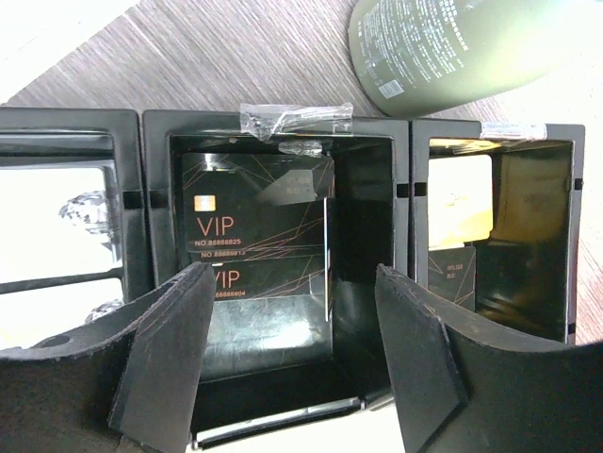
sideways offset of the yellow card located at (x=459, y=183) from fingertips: 4.4 inches to the right.
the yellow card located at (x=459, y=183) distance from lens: 10.0 inches.
